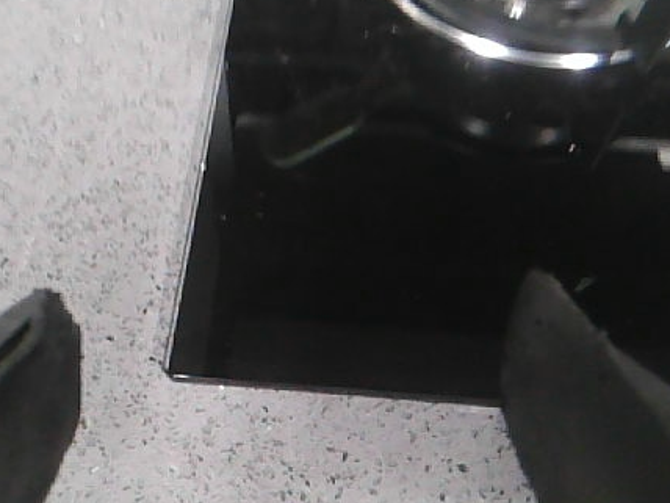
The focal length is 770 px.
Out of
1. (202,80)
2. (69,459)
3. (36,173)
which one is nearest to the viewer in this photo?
(69,459)

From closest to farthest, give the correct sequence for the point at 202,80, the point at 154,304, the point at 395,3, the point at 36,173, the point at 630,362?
the point at 630,362, the point at 154,304, the point at 36,173, the point at 202,80, the point at 395,3

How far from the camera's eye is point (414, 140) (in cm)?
31.7

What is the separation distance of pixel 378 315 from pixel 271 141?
0.09m

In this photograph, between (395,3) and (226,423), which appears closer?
(226,423)

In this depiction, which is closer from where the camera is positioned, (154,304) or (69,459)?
(69,459)

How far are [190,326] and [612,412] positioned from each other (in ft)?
0.66

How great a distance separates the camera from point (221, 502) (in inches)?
9.76

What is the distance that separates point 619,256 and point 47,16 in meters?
0.27

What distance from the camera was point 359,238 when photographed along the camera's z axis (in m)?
0.29

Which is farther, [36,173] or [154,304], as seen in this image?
[36,173]

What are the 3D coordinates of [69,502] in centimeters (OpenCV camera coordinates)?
(-8.2, 7.7, 24.6)

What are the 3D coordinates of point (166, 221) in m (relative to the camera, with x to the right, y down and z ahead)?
(-0.065, -0.011, 0.296)

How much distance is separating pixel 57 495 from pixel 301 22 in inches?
8.65

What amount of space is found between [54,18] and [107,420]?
19.3 centimetres

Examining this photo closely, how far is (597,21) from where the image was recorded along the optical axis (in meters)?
0.34

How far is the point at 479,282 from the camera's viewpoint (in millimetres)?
286

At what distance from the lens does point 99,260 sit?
28.6 cm

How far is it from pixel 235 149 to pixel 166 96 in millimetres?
43

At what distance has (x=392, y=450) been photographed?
25.8cm

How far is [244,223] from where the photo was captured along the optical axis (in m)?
0.29

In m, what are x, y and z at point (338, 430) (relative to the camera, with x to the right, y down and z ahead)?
(0.001, 0.058, 0.260)

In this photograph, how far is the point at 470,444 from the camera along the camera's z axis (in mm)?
261
